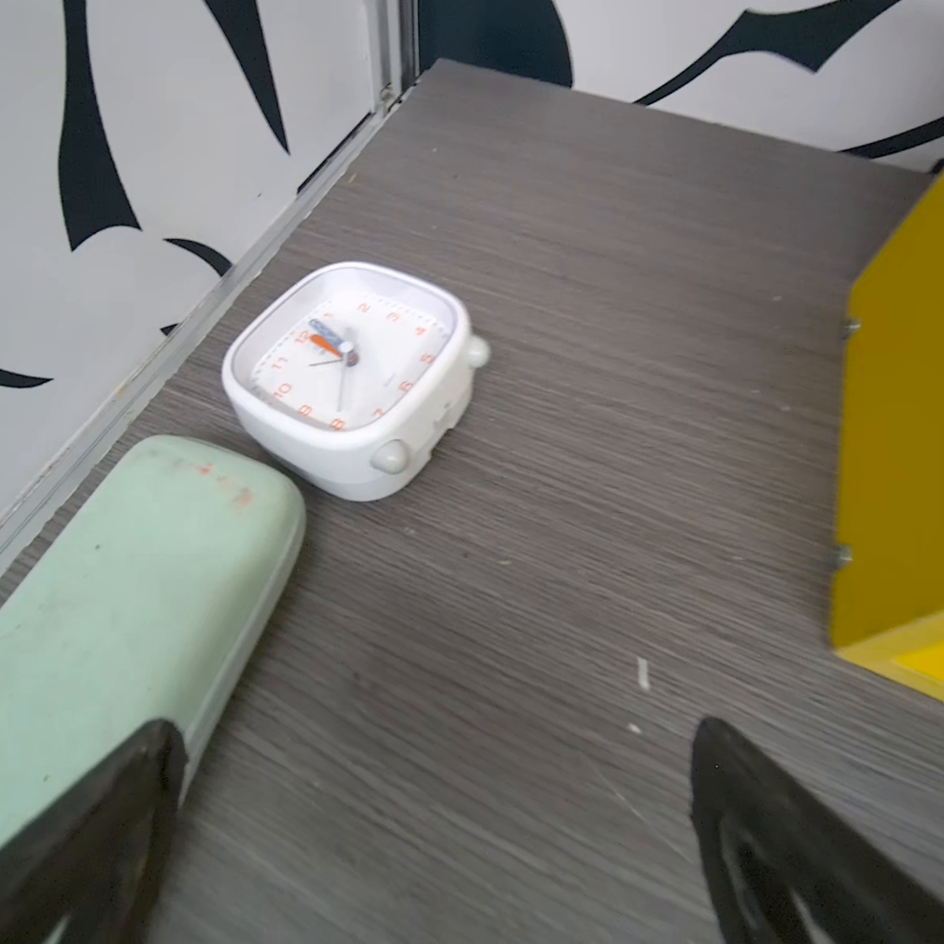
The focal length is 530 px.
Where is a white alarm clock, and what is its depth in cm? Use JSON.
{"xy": [350, 368], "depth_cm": 21.7}
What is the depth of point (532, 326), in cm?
28.2
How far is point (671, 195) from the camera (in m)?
0.34
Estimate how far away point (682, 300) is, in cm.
29.1
